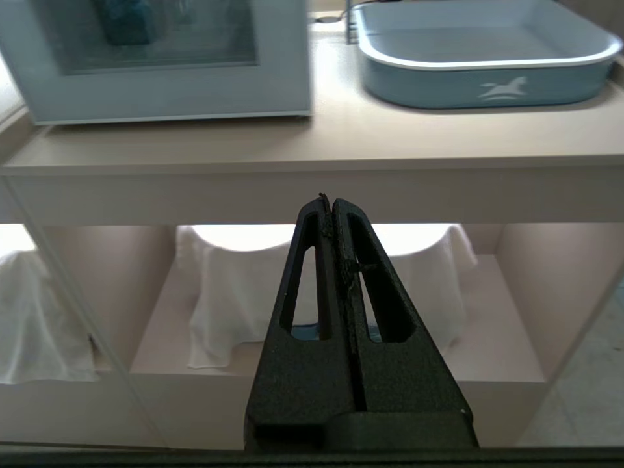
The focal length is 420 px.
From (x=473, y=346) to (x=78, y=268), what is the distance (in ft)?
2.502

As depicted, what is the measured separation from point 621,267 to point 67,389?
3.450 feet

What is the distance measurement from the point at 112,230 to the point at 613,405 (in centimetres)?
139.2

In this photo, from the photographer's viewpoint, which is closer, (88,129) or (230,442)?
(88,129)

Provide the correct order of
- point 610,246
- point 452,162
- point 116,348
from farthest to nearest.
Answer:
point 116,348 > point 610,246 > point 452,162

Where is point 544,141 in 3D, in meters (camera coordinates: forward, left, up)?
(0.505, -0.273, 0.109)

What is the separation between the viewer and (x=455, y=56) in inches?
28.49

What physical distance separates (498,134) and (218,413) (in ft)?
2.634

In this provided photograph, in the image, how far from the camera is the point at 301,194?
0.525m

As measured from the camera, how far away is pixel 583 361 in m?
1.302

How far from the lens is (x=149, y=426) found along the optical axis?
100.4 centimetres

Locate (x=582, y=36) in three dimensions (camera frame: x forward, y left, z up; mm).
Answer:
(654, -410, 300)

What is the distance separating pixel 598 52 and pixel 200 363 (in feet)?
2.804

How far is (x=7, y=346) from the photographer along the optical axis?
2.780 ft

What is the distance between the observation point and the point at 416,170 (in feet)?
1.636

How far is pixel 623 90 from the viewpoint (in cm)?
59.5

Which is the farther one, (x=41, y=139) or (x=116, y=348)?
(x=116, y=348)

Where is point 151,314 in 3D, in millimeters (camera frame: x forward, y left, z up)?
(939, 364, -182)

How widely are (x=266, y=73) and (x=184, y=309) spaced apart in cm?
62.1

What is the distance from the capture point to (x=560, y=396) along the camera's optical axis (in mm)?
1231

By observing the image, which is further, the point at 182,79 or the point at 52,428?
the point at 52,428

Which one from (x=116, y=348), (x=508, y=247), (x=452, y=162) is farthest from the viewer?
(x=508, y=247)

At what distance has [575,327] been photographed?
72.7 cm
